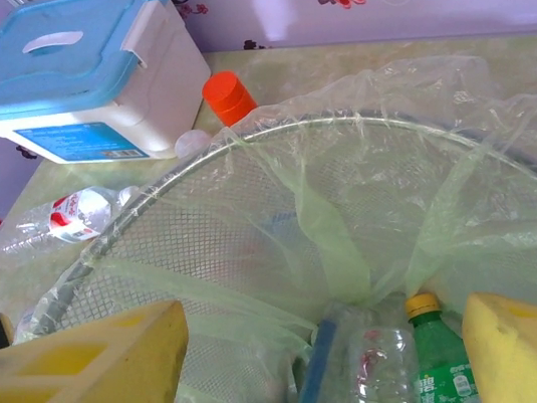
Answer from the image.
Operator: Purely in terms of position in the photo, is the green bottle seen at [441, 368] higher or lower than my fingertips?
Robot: Lower.
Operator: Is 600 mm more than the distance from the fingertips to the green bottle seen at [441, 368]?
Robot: Yes.
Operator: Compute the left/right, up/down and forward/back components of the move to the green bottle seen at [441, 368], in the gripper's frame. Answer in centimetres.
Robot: right 9.8, down 21.0, forward 14.6
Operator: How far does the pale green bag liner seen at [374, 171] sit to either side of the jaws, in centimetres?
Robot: right 2.8
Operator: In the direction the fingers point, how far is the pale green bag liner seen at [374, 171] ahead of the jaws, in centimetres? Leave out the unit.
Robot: 11.2
